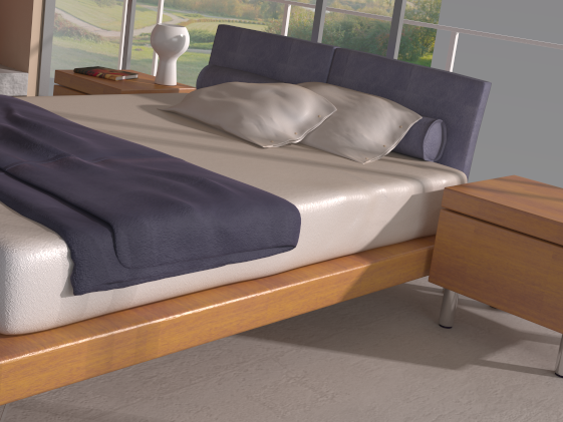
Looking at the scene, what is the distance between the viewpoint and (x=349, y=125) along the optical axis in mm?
3819

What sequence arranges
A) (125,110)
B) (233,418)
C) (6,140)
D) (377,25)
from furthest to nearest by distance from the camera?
(377,25) → (125,110) → (6,140) → (233,418)

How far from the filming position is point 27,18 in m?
6.65

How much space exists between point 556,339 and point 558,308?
488 mm

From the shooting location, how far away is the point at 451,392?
3.04 m

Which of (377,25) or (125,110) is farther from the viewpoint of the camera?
(377,25)

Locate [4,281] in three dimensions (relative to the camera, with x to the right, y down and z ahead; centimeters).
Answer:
(-69, 17, 221)

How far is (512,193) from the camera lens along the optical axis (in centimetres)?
348

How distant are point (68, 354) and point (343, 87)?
7.33 feet

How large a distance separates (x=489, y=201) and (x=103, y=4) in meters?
21.0

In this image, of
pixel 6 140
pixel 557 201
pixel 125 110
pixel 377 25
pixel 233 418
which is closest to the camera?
pixel 233 418

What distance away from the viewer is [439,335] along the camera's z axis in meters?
3.50

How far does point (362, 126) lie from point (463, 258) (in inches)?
29.5

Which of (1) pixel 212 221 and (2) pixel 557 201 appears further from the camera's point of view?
(2) pixel 557 201

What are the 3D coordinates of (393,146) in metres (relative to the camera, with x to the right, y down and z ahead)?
(0.48, -0.27, 3.79)

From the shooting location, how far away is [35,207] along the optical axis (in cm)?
241

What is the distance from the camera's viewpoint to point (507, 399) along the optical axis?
3.04 meters

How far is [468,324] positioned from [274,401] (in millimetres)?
1163

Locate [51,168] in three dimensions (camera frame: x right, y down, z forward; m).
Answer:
(-0.73, -0.13, 2.79)

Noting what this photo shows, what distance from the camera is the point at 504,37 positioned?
5.01 metres

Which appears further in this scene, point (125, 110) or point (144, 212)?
point (125, 110)

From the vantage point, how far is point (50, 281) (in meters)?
2.27

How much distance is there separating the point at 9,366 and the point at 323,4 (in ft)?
10.6
